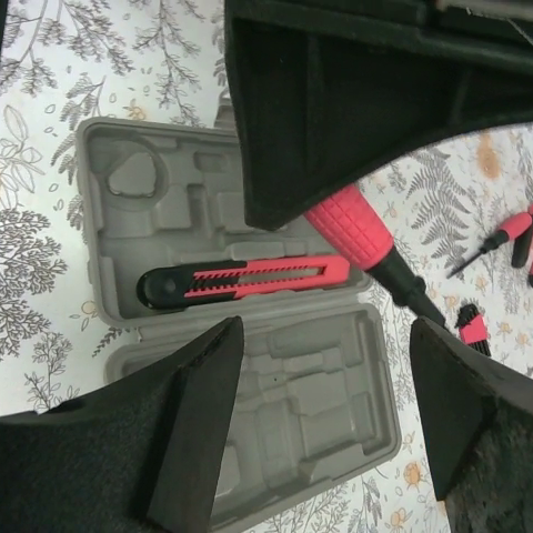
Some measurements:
Measure how far the grey case at (x=314, y=416) is from the gripper's fingertips. In cm, please.

18.3 cm

Would moving the gripper 5 cm in its pointing direction leave it still before the pink-handled screwdriver at (x=349, y=222)? Reply YES or NO.

NO

How far apart sideways are the gripper tips and the pink-handled screwdriver at (x=349, y=222), and in what direction, in cm?

right by 0.9 cm

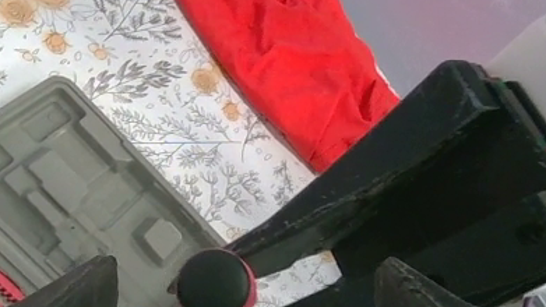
Measure how far the grey case at (x=41, y=183) is from the gripper's fingertips. In cm, please.

27.9 cm

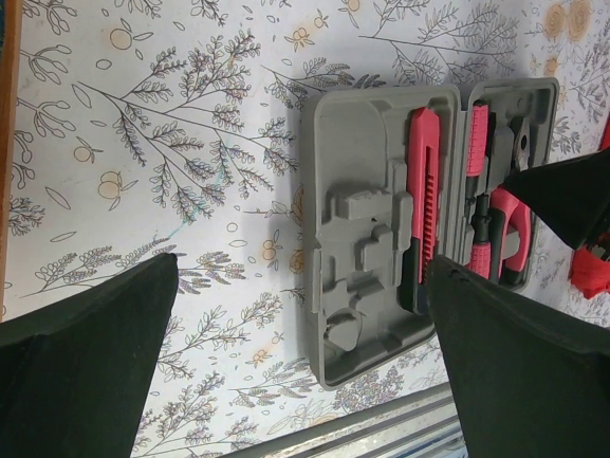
Measure how far the grey case at (x=357, y=204) is from the gripper's fingertips. In cm, please.

11.7 cm

